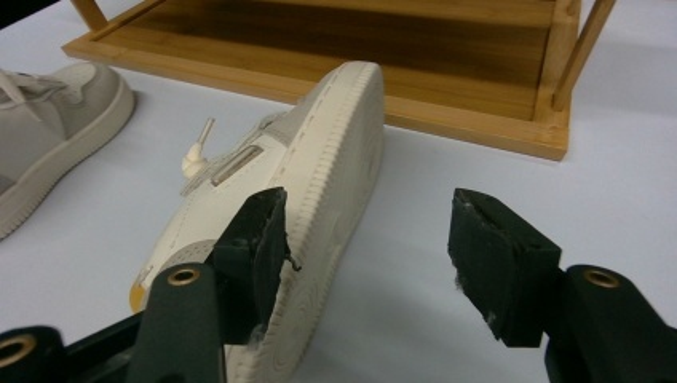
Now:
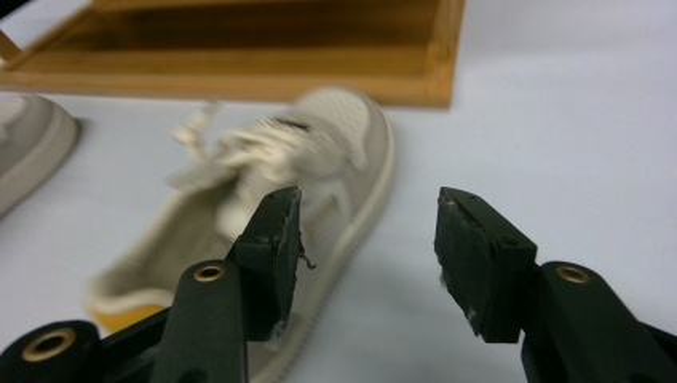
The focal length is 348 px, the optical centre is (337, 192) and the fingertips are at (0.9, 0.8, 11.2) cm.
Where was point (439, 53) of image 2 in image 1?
[555, 101]
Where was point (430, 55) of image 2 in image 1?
[542, 100]
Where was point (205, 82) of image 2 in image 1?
[296, 85]
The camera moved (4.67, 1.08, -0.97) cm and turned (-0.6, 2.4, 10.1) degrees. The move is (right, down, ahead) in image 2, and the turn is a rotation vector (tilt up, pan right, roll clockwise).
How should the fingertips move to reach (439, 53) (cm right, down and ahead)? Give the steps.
Same point in image 1: (555, 101)
Lens distortion: small
Corrected for the turn = (555, 101) rotated by (0.6, -2.4, -10.1) degrees = (517, 64)
Disparity in x = 517 - 439 = 78 px
Pixels from centre = 517 - 337 = 180 px
Depth = (focal length * move right - pixels from centre * move ahead) / disparity = (348 * 4.67 - 180 * (-0.97)) / 78 = (1625.16 - (-174.6)) / 78 = 1799.76 / 78 = 23.1 cm
Right of the camera = (x - centre x) * depth / focal length = (439 - 337) * 23.1 / 348 = 6.8 cm
Down from the camera = (y - centre y) * depth / focal length = (53 - 192) * 23.1 / 348 = -9.2 cm
Offset = (right, down, depth) - fingertips = (6.8, -9.2, 23.1) - (0.9, 0.8, 11.2) = (5.9, -10.0, 11.9) cm
Between the fingers? no
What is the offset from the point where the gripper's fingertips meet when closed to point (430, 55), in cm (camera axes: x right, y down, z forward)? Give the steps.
Same point in image 1: (542, 100)
Lens distortion: small
Corrected for the turn = (542, 100) rotated by (0.6, -2.4, -10.1) degrees = (504, 66)
Disparity in x = 504 - 430 = 74 px
Pixels from centre = 504 - 337 = 167 px
Depth = (focal length * move right - pixels from centre * move ahead) / disparity = (348 * 4.67 - 167 * (-0.97)) / 74 = (1625.16 - (-161.99)) / 74 = 1787.15 / 74 = 24.2 cm
Right of the camera = (x - centre x) * depth / focal length = (430 - 337) * 24.2 / 348 = 6.5 cm
Down from the camera = (y - centre y) * depth / focal length = (55 - 192) * 24.2 / 348 = -9.5 cm
Offset = (right, down, depth) - fingertips = (6.5, -9.5, 24.2) - (0.9, 0.8, 11.2) = (5.6, -10.3, 13.0) cm
Between the fingers? no
